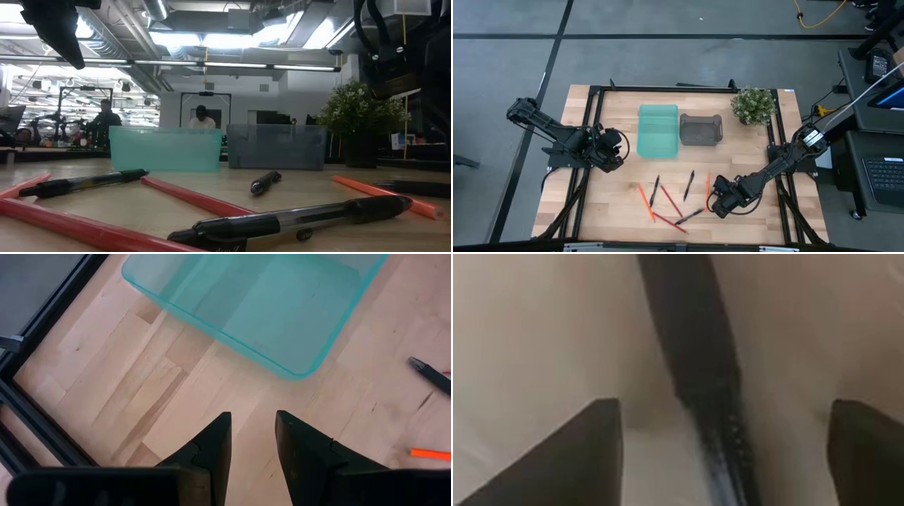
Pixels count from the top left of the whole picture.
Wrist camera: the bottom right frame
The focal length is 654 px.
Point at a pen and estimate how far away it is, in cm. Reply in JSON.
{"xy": [678, 295], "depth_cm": 10.0}
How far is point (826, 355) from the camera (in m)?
0.109
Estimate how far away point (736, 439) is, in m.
0.107
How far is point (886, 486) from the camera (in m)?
0.081
